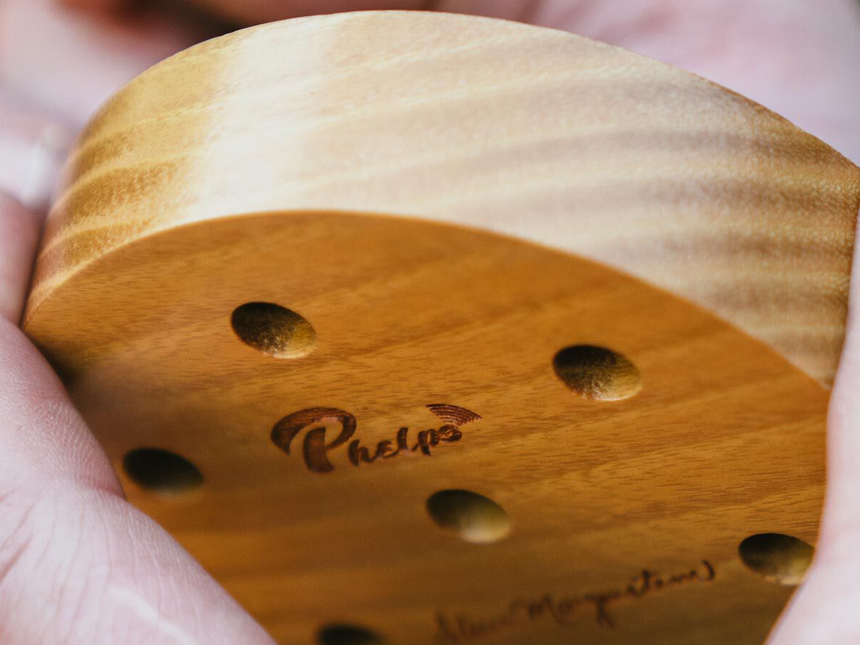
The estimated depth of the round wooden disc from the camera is 19.5 centimetres.
